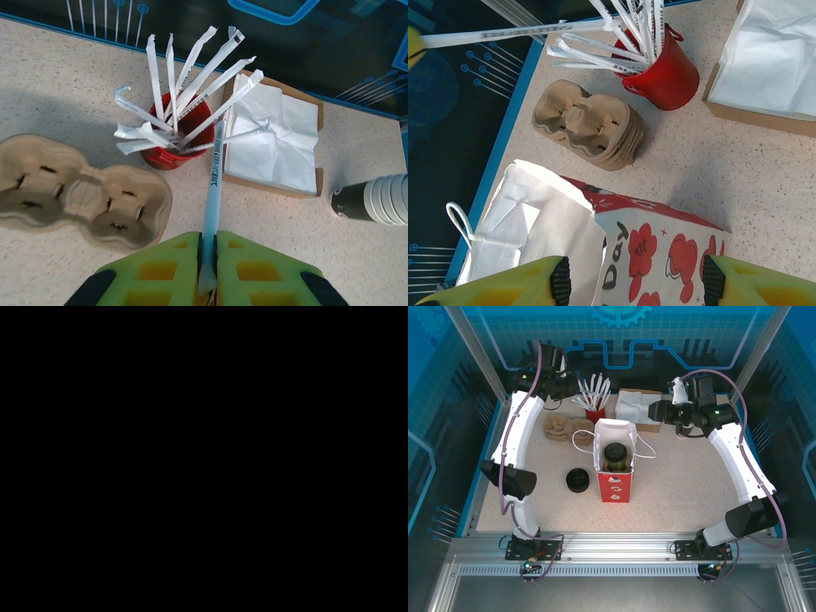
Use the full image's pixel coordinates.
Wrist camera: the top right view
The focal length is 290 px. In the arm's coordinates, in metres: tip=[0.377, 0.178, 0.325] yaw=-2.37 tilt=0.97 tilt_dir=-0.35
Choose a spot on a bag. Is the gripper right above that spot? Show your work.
Bag: pixel (660, 255)
Where the gripper would land: (779, 273)
Gap right in the picture ≈ -0.062 m
Gap up in the picture ≈ 0.015 m
Picture right, in the arm's axes = (cos(yaw), sin(yaw)) = (cos(-2.37), sin(-2.37)) = (-0.717, -0.697)
Picture up, in the arm's axes = (-sin(yaw), cos(yaw)) = (0.697, -0.717)
Move = gap right · picture right + gap up · picture up = -0.062 · (-0.717, -0.697) + 0.015 · (0.697, -0.717) = (0.055, 0.032) m
Target = tip + move = (0.377, 0.178) + (0.055, 0.032) = (0.432, 0.210) m
Length of the move = √(0.055² + 0.032²) = 0.064 m
Lined up (within 0.02 m)? 0.064 ≥ 0.02, so no
